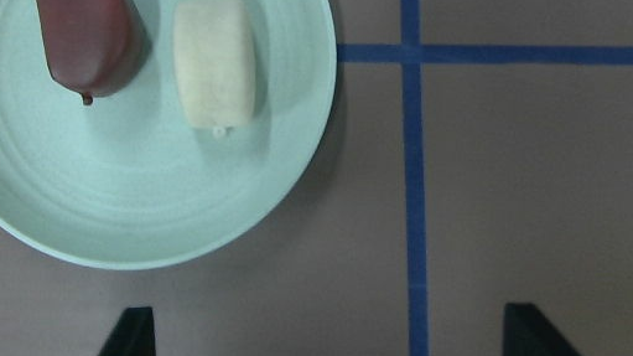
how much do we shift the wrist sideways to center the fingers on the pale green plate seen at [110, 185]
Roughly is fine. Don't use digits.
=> ninety-nine millimetres left
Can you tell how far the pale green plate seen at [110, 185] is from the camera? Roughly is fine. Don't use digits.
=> two hundred ninety-one millimetres
